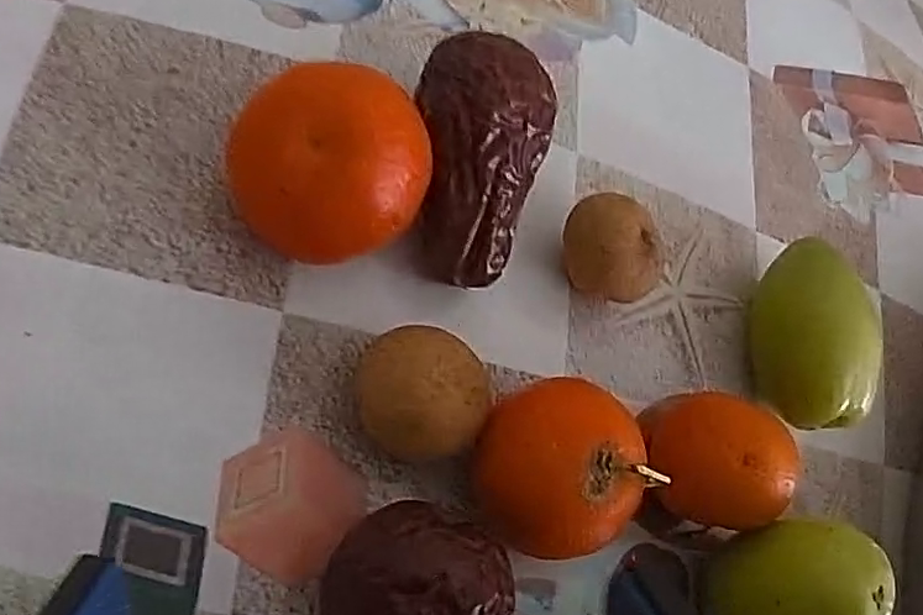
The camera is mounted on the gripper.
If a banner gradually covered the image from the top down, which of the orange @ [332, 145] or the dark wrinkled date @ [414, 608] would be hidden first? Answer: The orange.
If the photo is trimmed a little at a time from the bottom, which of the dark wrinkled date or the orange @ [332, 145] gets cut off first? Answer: The dark wrinkled date.
